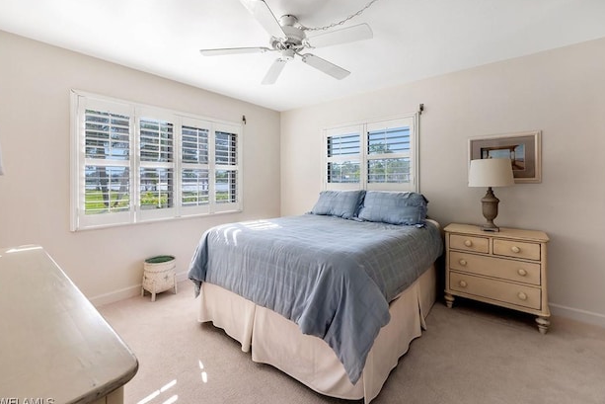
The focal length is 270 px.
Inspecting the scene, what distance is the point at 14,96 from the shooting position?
233 cm

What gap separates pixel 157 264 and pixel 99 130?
1496 millimetres

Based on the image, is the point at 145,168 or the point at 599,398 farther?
the point at 145,168

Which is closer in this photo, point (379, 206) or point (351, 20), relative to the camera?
point (351, 20)

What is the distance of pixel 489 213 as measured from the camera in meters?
2.62

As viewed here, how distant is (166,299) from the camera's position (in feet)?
9.72

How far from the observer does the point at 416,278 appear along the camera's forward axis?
2.18m

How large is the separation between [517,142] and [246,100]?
3438 millimetres

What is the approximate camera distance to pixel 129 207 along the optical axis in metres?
2.99

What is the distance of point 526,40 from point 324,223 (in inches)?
96.2

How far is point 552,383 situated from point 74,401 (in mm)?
2457

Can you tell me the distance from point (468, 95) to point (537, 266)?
1850mm

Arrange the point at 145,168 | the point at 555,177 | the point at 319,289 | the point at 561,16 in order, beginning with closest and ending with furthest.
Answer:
1. the point at 319,289
2. the point at 561,16
3. the point at 555,177
4. the point at 145,168

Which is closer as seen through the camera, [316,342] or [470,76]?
[316,342]

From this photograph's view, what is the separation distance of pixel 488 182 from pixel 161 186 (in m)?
3.47

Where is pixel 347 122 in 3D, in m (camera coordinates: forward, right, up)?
(3.93, 0.65, 1.13)

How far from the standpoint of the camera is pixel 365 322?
1.43 m

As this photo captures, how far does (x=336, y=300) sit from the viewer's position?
153cm

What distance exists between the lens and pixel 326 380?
1590 mm

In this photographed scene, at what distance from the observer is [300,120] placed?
4522mm

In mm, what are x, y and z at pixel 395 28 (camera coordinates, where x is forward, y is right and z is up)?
(2217, 751, 1406)

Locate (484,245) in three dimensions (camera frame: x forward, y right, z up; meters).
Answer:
(2.53, 1.69, -0.40)

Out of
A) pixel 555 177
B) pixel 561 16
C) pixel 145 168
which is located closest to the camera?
pixel 561 16
